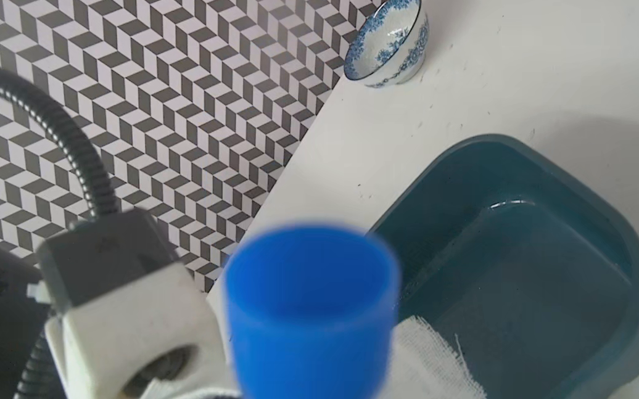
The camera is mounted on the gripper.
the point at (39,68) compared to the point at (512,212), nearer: The point at (512,212).
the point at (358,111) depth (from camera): 22in.
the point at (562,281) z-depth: 11in.
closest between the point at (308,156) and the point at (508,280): The point at (508,280).
